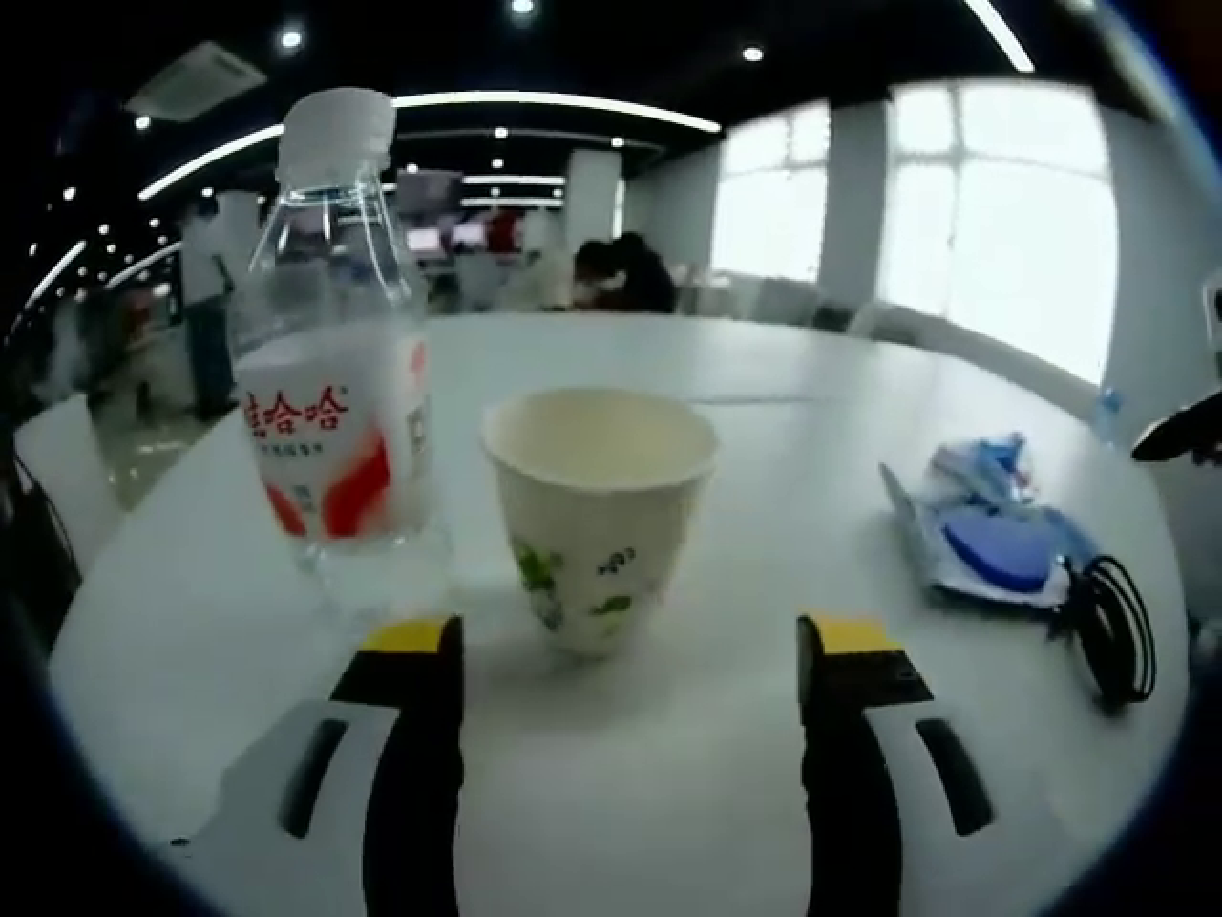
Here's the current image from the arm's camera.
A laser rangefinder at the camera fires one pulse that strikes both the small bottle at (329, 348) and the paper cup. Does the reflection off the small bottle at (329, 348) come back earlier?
yes
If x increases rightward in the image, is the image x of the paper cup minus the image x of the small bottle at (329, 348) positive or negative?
positive
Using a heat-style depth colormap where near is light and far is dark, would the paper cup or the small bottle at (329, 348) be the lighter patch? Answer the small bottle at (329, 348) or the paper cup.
the small bottle
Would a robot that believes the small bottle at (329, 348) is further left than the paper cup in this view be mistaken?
no
